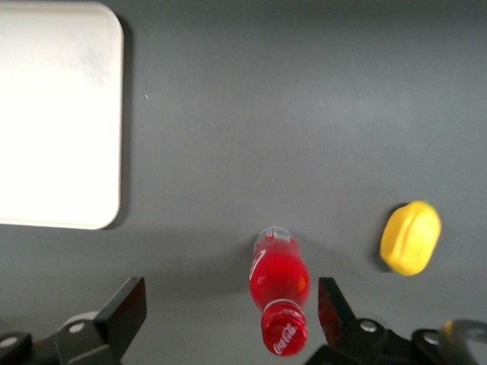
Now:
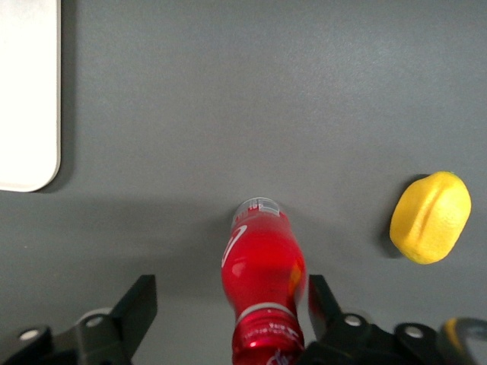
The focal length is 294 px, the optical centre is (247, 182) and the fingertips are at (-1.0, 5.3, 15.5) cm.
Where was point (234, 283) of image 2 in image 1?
[259, 289]
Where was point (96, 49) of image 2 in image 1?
[145, 120]
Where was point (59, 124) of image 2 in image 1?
[120, 177]
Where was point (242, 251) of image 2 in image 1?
[263, 268]
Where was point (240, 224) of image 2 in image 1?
[260, 249]
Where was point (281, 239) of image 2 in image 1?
[291, 258]
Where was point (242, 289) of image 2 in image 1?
[264, 292]
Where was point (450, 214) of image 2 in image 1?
[423, 234]
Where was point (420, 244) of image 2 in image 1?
[402, 259]
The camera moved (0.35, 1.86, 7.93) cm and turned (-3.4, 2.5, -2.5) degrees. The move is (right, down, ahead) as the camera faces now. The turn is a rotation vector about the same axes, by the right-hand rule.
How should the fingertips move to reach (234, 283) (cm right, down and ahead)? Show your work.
Match in image 1: (259, 289)
Lens distortion: small, but the shift is too small to rely on once the turn is undone
Depth by eye ≈ 13.8 cm
Right of the camera = (x - centre x) * depth / focal length = (234 - 247) * 13.8 / 294 = -0.6 cm
Down from the camera = (y - centre y) * depth / focal length = (283 - 182) * 13.8 / 294 = 4.7 cm
From the fingertips = (right, down, depth) - fingertips = (-0.6, 4.7, 13.8) - (-1.0, 5.3, 15.5) = (0.4, -0.6, -1.7) cm
If I closed now, would that point be between the fingertips? yes
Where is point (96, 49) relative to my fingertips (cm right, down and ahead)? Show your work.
Match in image 1: (145, 120)
Lens distortion: small
Corrected for the turn = (145, 120) rotated by (3.4, -2.5, 2.5) degrees = (132, 96)
Shift in y = 96 - 49 = 47 px
Pixels from centre = 96 - 182 = -86 px
Depth = (focal length * move down - pixels from centre * move ahead) / shift = (294 * 1.86 - (-86) * 7.93) / 47 = (546.84 - (-681.98)) / 47 = 1228.82 / 47 = 26.1 cm
Right of the camera ≈ -13.5 cm
Down from the camera ≈ -12.0 cm
From the fingertips = (right, down, depth) - fingertips = (-13.5, -12.0, 26.1) - (-1.0, 5.3, 15.5) = (-12.5, -17.3, 10.6) cm
If I closed now, would that point be between the fingertips? no
